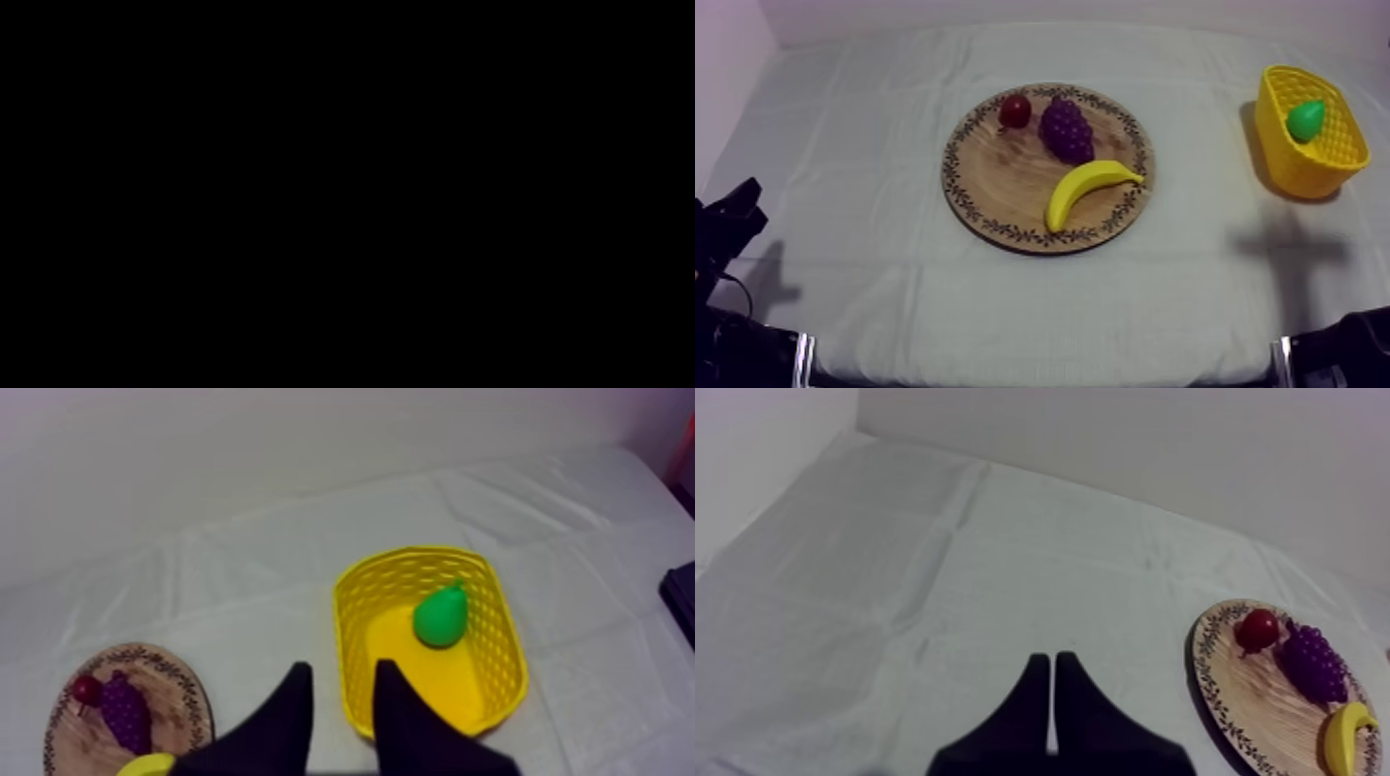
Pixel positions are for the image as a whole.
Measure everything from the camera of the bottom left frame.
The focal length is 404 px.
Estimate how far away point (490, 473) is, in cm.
65.8
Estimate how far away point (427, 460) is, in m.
0.662
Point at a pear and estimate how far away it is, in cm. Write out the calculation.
Location: (440, 617)
Edge pixels: (413, 613), (467, 613)
Span in pixels = 467 − 413 = 54 px
Real span ≈ 6.3 cm
Depth = focal length × real span ÷ span in pixels = 404 × 6.3 ÷ 54 = 47.1 cm
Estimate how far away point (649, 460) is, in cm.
74.9
